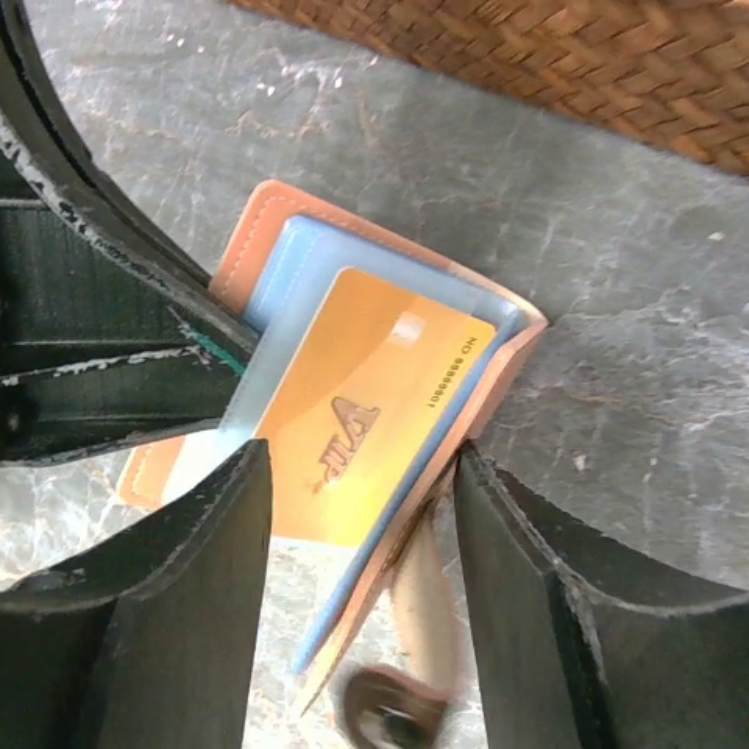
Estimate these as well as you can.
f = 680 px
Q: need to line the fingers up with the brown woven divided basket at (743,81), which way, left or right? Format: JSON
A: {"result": "right"}
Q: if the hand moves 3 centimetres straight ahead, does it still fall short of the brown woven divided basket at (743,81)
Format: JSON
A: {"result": true}
